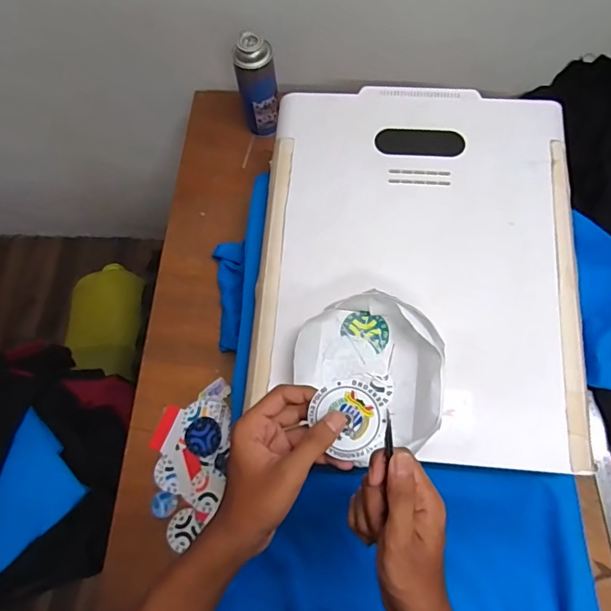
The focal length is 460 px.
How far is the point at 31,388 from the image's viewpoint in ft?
2.75

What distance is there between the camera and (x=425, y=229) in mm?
607

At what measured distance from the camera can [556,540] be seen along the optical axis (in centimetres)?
58.8

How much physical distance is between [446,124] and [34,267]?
1.56 meters

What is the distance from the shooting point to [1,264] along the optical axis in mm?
1702

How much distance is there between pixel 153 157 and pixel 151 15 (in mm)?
483

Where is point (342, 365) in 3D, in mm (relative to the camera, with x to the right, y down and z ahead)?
(45, 72, 558)

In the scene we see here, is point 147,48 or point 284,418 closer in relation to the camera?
point 284,418

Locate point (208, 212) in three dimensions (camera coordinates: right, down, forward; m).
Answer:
(-0.170, -0.164, 0.817)

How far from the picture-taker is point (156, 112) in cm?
174.4

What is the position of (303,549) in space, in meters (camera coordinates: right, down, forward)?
(-0.003, 0.340, 0.645)

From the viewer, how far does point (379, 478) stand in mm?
374

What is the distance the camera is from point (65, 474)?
82.8 cm

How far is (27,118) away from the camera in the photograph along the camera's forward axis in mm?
1573

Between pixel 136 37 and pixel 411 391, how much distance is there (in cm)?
158.4

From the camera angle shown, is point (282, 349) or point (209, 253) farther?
point (209, 253)

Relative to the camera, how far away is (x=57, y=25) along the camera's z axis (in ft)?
4.56

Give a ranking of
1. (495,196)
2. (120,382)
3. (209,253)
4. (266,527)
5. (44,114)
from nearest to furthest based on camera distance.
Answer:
(266,527)
(495,196)
(209,253)
(120,382)
(44,114)

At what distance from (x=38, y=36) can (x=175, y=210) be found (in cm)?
103.5

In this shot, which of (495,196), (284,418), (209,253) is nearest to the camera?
(284,418)

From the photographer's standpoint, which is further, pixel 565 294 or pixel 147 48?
pixel 147 48

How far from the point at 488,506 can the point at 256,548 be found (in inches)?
14.99

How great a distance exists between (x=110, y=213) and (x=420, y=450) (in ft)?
5.80
